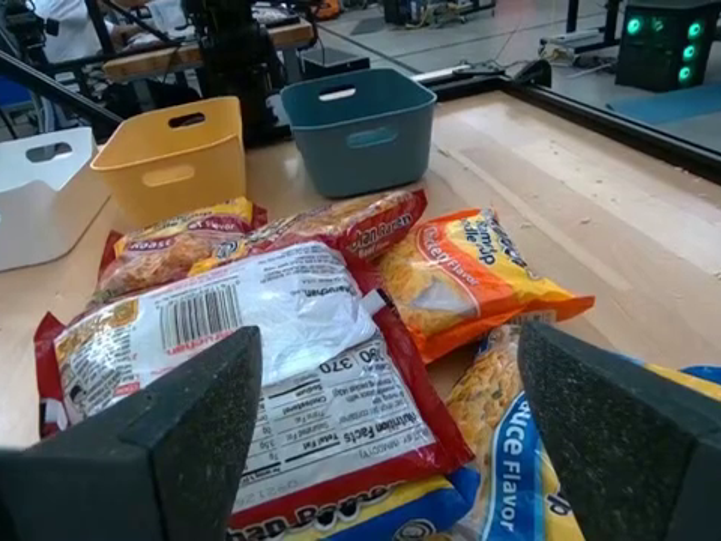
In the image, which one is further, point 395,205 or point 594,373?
point 395,205

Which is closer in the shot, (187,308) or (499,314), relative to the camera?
(187,308)

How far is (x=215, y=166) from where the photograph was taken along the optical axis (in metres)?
0.460

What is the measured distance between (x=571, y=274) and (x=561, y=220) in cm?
7.7

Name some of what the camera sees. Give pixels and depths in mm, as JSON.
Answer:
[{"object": "barcode", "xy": [200, 316], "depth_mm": 178}]

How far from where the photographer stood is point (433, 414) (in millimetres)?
169

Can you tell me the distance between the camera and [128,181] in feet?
1.444

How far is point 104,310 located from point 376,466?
124 mm

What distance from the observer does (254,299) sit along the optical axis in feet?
0.600

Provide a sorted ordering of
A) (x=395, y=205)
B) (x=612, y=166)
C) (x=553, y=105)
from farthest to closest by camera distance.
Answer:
(x=553, y=105) → (x=612, y=166) → (x=395, y=205)

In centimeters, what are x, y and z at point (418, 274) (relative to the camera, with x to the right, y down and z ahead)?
(3.3, 0.2, 28.3)

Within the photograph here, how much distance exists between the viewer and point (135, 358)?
0.554ft

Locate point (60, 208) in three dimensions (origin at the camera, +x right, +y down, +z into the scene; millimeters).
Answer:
(-297, -62, 470)

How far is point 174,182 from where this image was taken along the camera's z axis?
450mm

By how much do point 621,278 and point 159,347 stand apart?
11.43 inches

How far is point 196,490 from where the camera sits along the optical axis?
0.232 ft

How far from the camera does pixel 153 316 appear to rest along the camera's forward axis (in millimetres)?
180

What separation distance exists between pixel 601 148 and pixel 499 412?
40.7 cm
